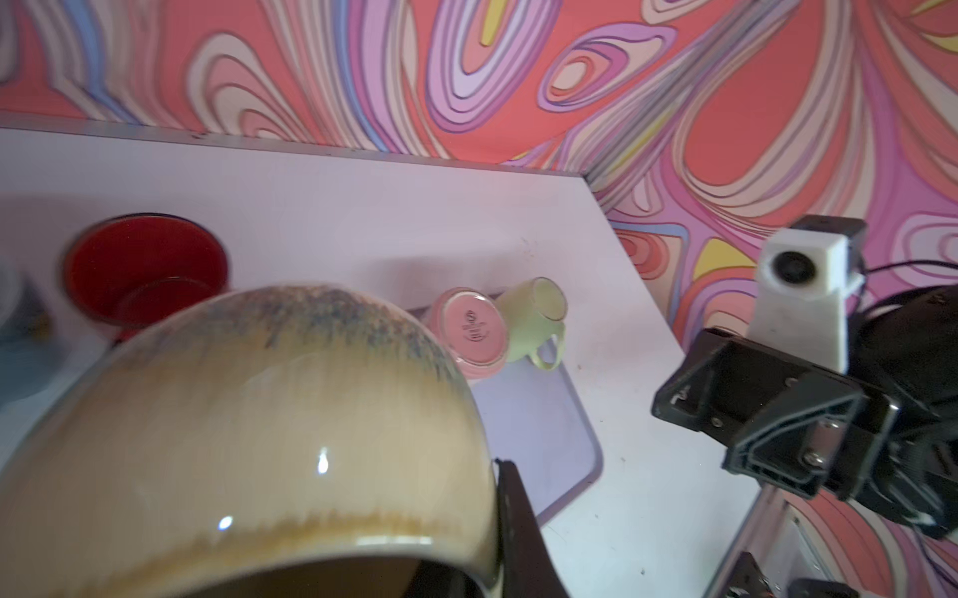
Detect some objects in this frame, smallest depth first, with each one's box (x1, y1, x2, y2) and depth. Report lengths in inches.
red mug: [62, 213, 229, 339]; 10.8 in
pink cup: [425, 288, 508, 380]; 12.5 in
light green mug: [494, 277, 568, 370]; 15.3 in
purple tray: [472, 359, 603, 526]; 17.5 in

